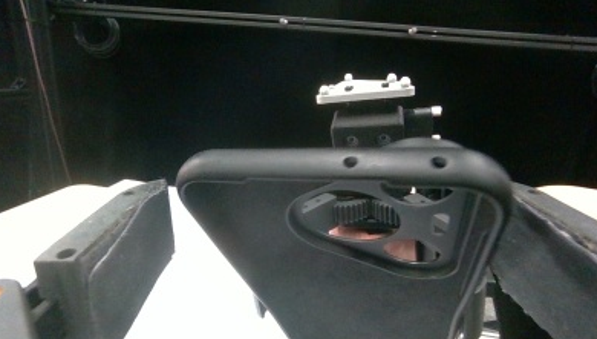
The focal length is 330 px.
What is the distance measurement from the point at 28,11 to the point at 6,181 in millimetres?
603

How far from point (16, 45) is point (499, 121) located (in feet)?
5.56

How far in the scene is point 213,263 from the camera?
1.215 ft

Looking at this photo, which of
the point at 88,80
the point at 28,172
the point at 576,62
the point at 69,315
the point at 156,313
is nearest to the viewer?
the point at 69,315

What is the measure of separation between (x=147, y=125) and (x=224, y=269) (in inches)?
47.63

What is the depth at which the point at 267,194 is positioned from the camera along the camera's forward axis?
0.251ft

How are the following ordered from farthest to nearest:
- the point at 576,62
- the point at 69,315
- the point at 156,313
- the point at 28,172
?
the point at 28,172, the point at 576,62, the point at 156,313, the point at 69,315

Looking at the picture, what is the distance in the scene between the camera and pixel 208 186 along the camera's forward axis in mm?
78

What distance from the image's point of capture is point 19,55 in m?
1.13

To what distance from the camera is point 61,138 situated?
1.29 m

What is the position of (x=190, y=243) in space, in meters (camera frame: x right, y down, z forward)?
(-0.134, 0.091, 0.406)

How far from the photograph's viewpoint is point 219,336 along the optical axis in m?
0.27

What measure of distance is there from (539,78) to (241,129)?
3.439ft

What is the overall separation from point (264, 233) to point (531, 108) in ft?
4.32

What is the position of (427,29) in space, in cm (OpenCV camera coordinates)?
(40.9, -44.2, 105.7)

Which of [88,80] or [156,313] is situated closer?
[156,313]

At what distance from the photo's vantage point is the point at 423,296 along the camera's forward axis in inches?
3.67

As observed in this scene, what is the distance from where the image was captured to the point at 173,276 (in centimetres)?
34.0

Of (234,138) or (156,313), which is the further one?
(234,138)

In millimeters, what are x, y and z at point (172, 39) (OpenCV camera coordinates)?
(-486, -501, 1259)

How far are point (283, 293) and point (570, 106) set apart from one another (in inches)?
53.50

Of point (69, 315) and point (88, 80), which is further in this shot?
point (88, 80)

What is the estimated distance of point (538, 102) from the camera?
3.645 ft
